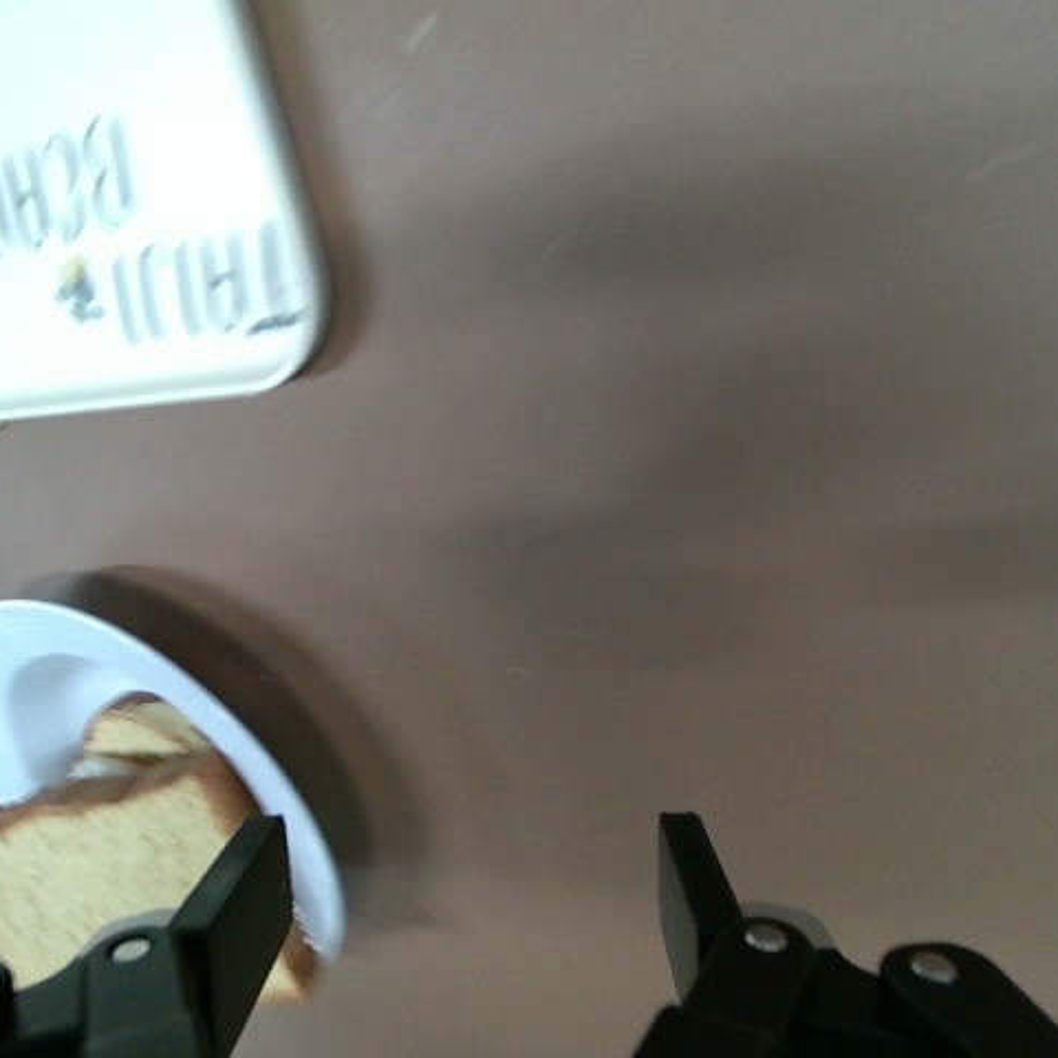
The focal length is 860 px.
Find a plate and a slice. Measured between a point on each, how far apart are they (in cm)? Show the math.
Plate: pixel (31, 666), depth ≈ 37.2 cm
Slice: pixel (71, 860), depth ≈ 36.2 cm
Offset in the image plane ≈ 8.5 cm
Depth offset = 37.2 - 36.2 = 1.0 cm
Straight-line distance = √(offset in the image plane² + depth offset²) = √(8.5² + 1.0²) = 8.6 cm
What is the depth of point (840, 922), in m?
0.286
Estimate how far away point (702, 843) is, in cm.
13.9
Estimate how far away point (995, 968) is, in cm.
10.2
